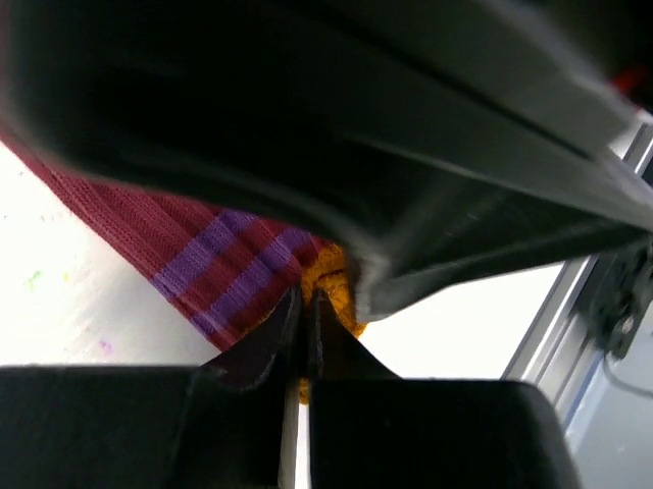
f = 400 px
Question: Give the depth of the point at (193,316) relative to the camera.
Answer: Around 5.5 inches.

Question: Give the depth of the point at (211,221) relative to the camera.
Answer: Around 5.4 inches.

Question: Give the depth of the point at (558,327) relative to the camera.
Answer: Around 10.3 inches.

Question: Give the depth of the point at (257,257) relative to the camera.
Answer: Around 5.6 inches.

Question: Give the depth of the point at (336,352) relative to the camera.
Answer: Around 3.3 inches.

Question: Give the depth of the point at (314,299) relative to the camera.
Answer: Around 5.0 inches.

